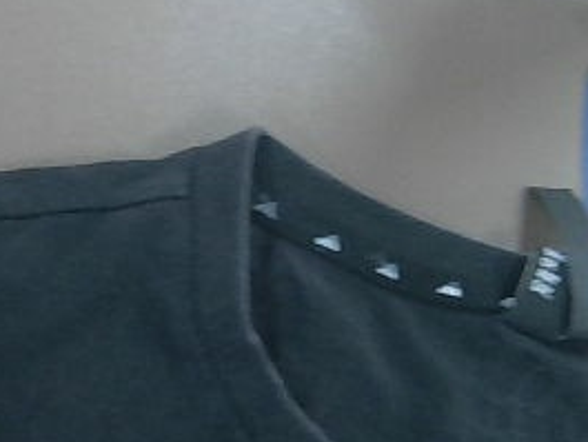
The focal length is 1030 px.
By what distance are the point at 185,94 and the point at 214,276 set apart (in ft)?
0.187

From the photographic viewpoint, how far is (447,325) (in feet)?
1.012

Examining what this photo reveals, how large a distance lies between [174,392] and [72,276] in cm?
4.0

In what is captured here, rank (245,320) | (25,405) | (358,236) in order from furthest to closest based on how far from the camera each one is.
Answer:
(358,236), (245,320), (25,405)

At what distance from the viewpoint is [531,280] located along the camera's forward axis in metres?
0.312

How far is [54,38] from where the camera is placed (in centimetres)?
28.5

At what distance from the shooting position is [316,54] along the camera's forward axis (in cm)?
31.8

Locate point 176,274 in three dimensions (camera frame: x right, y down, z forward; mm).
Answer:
(-31, 14, 271)

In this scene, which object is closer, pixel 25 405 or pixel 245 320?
pixel 25 405

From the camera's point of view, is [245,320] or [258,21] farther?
[258,21]

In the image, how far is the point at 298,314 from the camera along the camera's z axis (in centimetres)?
29.0

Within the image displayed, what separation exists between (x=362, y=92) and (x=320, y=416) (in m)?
0.101

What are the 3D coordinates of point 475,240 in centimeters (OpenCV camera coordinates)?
(5.6, 0.6, 32.4)

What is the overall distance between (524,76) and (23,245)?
178mm

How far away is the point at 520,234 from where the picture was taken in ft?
1.086

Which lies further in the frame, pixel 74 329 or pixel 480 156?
pixel 480 156

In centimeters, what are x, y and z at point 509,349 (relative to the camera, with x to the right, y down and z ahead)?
(6.5, 3.9, 31.4)

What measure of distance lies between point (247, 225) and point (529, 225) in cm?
10.2

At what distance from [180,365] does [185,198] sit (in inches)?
1.76

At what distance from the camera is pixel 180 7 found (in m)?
0.304

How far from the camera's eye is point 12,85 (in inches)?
10.87

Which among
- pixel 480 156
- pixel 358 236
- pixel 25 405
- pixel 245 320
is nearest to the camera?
pixel 25 405

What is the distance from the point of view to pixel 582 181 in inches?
13.66
